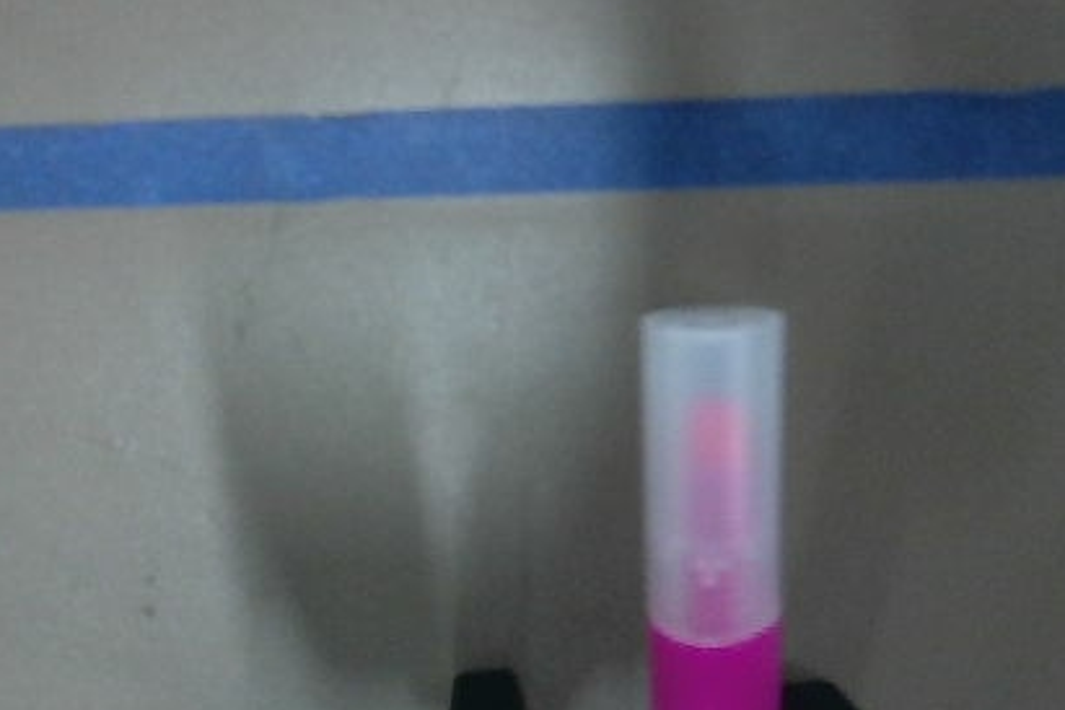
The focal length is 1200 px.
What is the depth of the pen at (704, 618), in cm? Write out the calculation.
Physical span ≈ 1.5 cm
Endpoints: (649, 618), (781, 618)
Span in pixels = 781 - 649 = 132 px
Depth = focal length × physical span / span in pixels = 1200 × 1.5 / 132 = 13.6 cm
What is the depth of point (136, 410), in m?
0.149
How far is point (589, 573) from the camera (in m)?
0.149
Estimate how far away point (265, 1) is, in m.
0.138
